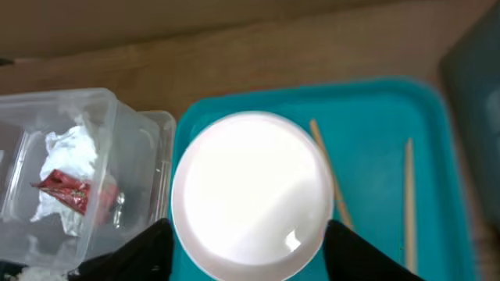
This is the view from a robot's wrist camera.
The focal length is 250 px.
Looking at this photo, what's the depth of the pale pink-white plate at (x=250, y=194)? 11.6 inches
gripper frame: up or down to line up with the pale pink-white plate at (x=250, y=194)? down
